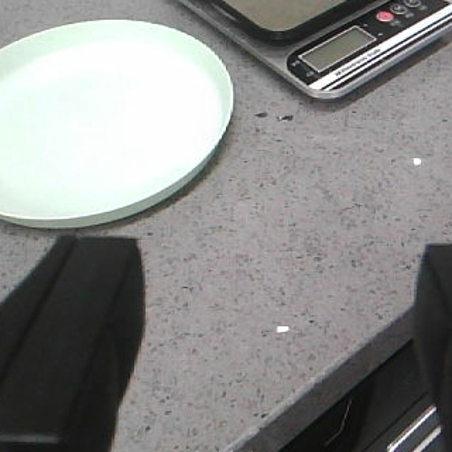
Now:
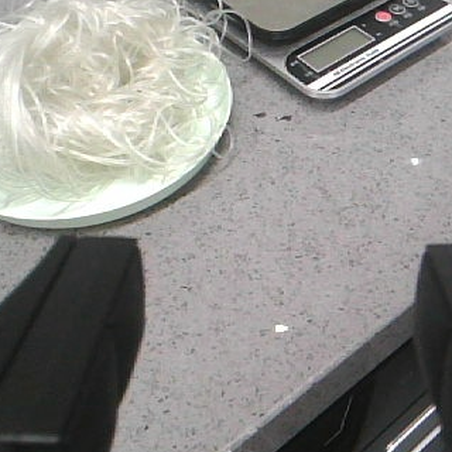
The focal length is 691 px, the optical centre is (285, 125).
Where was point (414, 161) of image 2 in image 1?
[416, 161]
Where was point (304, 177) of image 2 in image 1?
[305, 177]
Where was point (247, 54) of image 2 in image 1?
[249, 54]
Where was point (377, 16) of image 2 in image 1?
[379, 16]
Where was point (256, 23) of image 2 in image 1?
[257, 23]
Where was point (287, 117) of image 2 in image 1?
[288, 117]
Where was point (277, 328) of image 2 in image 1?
[279, 328]
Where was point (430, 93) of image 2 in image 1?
[431, 94]
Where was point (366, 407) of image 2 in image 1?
[367, 408]
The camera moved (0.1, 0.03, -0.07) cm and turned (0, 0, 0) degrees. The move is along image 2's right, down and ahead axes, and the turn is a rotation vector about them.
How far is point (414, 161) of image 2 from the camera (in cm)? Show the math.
Match in image 1: (416, 161)
Lens distortion: small
With the camera's turn undone = (416, 161) rotated by (0, 0, 0) degrees = (416, 161)
Parallax in x = 416 - 414 = 2 px, too small to triangulate
Depth ≈ 42.1 cm
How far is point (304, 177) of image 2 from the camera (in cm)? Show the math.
Match in image 1: (305, 177)
Lens distortion: small
With the camera's turn undone = (305, 177) rotated by (0, 0, 0) degrees = (305, 177)
Parallax in x = 305 - 304 = 1 px, too small to triangulate
Depth ≈ 41.3 cm
